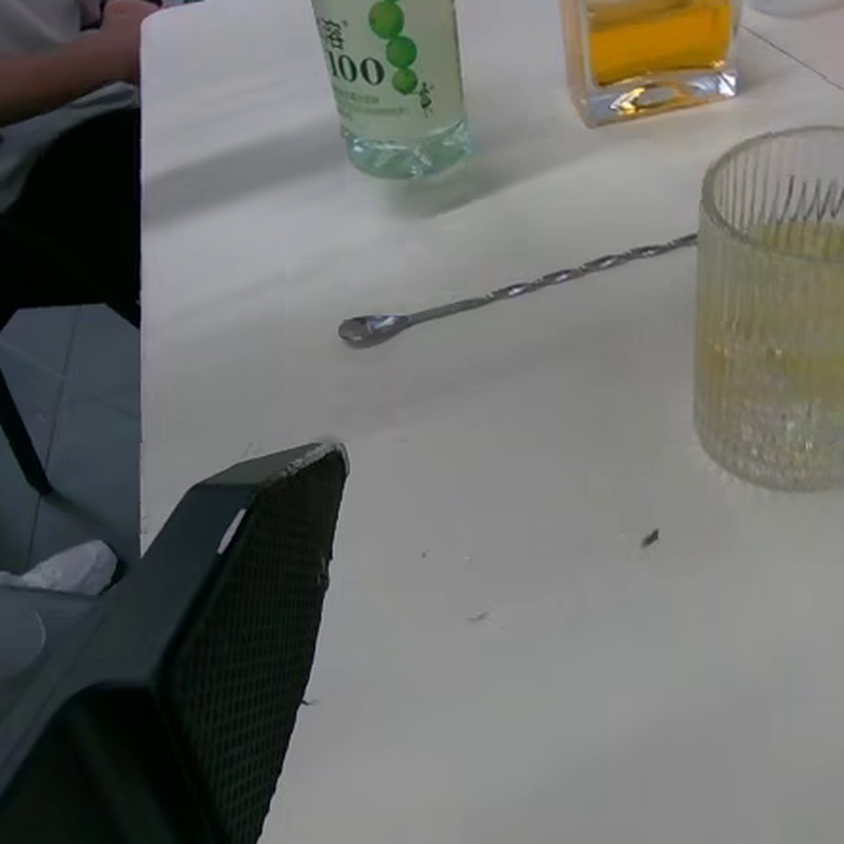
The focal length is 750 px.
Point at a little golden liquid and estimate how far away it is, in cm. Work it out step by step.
Position in the image: (666, 31)
Endpoints: (589, 42), (730, 22)
Apparent size = √((730 - 589)² + (42 - 22)²) = 142 px
Actual size ≈ 7.7 cm
Depth = focal length × actual size / apparent size = 750 × 7.7 / 142 = 40.7 cm
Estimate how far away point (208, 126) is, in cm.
47.6
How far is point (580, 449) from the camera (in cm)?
26.8
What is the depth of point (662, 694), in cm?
20.5
